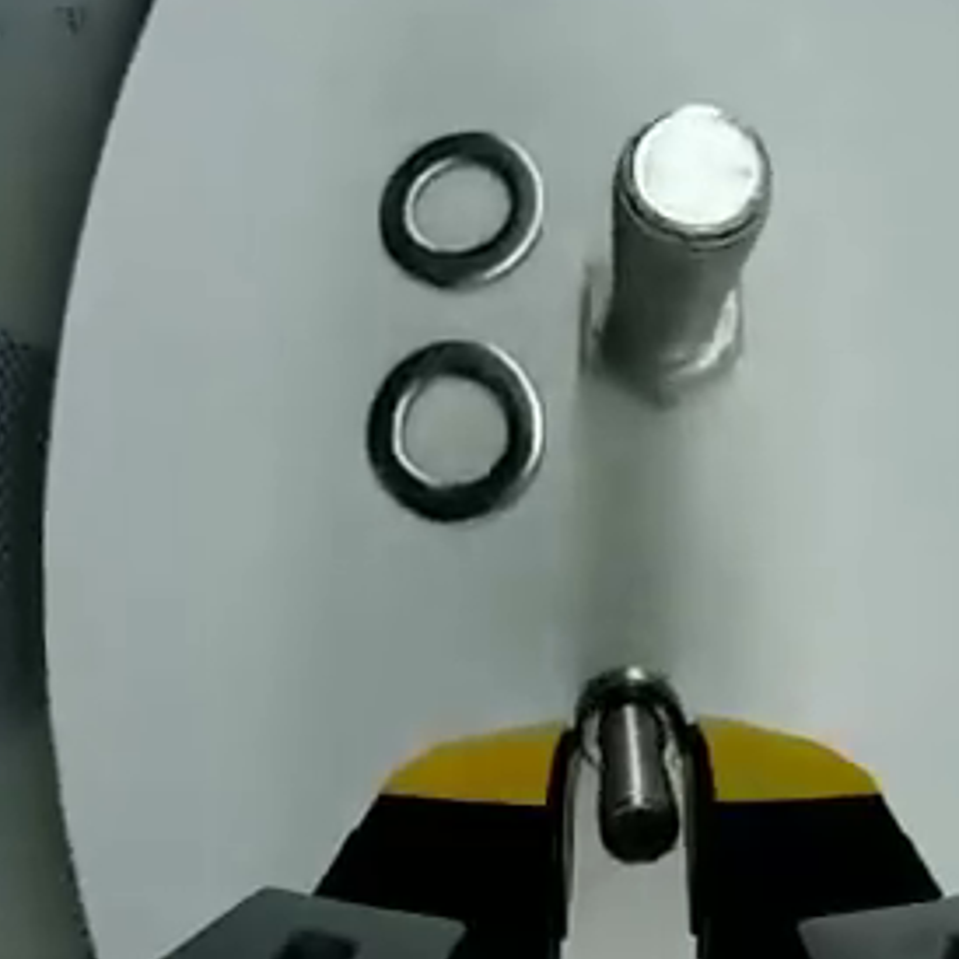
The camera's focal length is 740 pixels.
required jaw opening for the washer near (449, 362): 1.4 in
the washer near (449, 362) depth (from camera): 5.9 in
